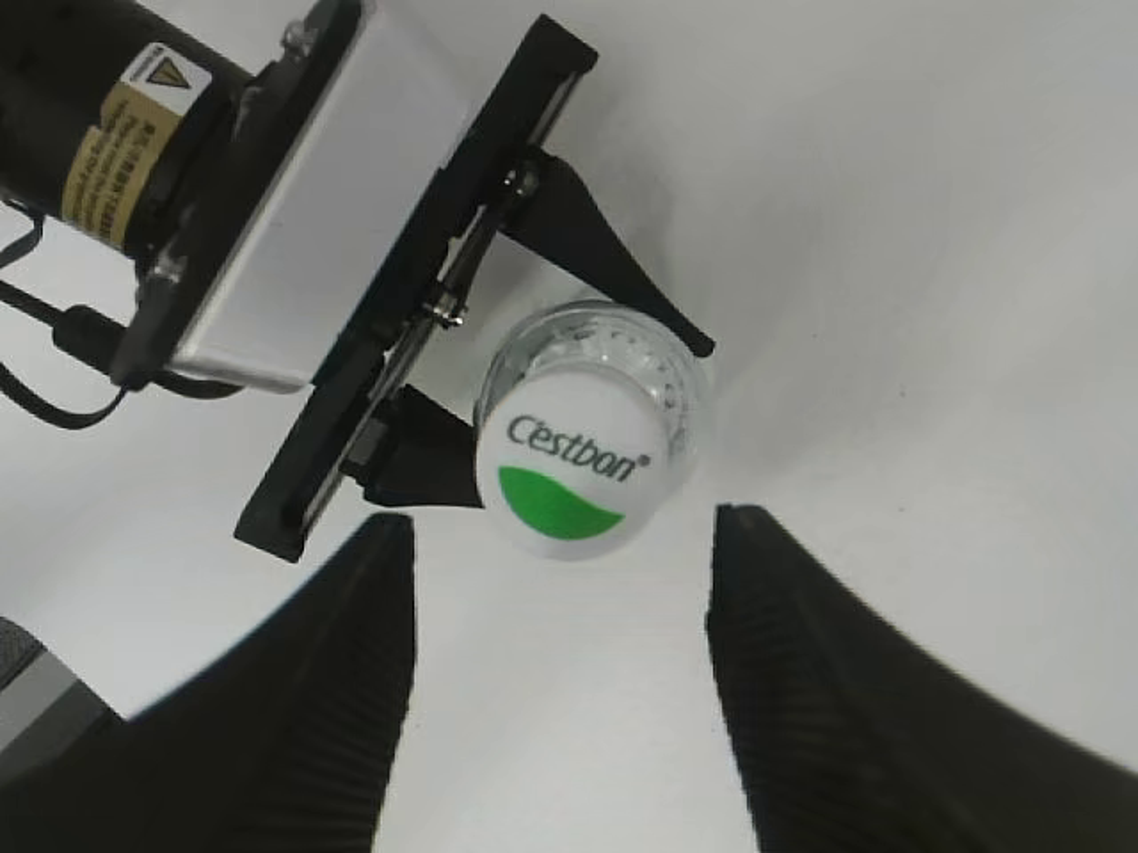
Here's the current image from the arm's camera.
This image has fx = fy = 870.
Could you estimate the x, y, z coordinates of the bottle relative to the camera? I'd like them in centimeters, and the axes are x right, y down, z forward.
[0.3, 0.3, 13.0]
